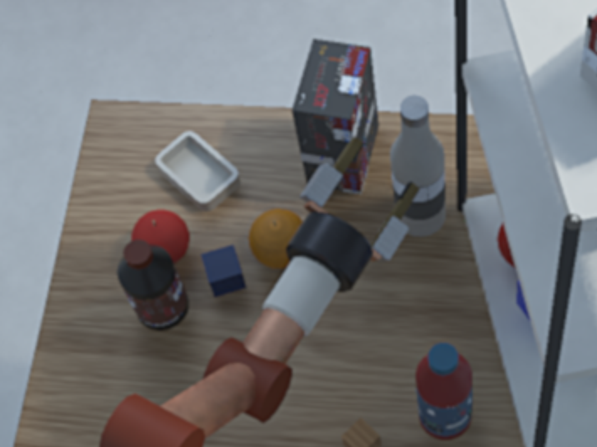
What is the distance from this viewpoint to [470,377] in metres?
1.347

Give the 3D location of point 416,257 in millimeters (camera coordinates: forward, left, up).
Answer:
(1554, -138, -41)

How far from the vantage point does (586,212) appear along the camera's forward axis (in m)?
0.903

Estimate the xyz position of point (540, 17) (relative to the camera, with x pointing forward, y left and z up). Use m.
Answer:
(0.985, -0.181, 0.154)

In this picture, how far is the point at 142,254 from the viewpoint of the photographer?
143.7cm

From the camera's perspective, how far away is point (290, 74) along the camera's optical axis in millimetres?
2746

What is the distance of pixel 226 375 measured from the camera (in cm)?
124.9

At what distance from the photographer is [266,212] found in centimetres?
154.0

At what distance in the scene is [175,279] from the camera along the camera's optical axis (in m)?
1.485

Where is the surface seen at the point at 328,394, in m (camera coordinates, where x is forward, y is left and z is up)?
(1.484, -0.034, -0.191)

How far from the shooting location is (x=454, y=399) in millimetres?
1341

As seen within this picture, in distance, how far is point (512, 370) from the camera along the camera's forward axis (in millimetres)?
1454
